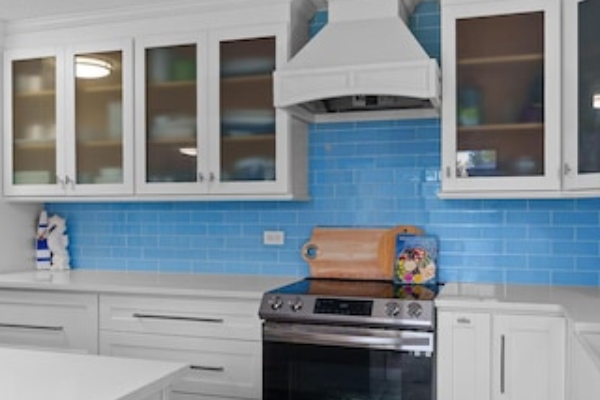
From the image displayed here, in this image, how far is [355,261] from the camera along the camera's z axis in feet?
9.80

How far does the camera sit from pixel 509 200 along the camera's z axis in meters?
2.88

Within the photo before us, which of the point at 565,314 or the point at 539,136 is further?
the point at 539,136

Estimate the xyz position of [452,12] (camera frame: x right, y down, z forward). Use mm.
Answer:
(740, -895, 2717)

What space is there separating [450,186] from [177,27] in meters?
1.75

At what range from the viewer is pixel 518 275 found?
9.37 feet

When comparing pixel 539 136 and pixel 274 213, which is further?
pixel 274 213

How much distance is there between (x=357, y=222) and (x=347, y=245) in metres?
0.19

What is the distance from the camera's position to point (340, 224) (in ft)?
10.5

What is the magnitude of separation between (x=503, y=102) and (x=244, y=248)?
1.68 m

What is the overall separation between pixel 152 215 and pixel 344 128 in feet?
4.40

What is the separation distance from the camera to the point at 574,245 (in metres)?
2.77

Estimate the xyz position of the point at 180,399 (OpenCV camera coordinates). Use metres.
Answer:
(-0.60, 1.02, 2.91)

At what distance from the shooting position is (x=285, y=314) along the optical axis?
2584 mm

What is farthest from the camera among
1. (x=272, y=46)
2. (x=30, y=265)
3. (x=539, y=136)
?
(x=30, y=265)

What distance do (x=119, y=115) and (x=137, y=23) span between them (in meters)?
0.53

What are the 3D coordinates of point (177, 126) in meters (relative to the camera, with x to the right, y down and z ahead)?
(-0.67, -0.40, 3.25)

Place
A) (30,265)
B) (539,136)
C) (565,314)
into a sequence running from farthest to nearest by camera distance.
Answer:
1. (30,265)
2. (539,136)
3. (565,314)

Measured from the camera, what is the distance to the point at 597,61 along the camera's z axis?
2361 mm

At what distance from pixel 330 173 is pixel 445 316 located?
1142mm

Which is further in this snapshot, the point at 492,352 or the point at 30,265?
the point at 30,265

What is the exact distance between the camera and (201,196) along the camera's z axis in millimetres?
3149

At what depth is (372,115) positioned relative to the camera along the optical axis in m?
3.07
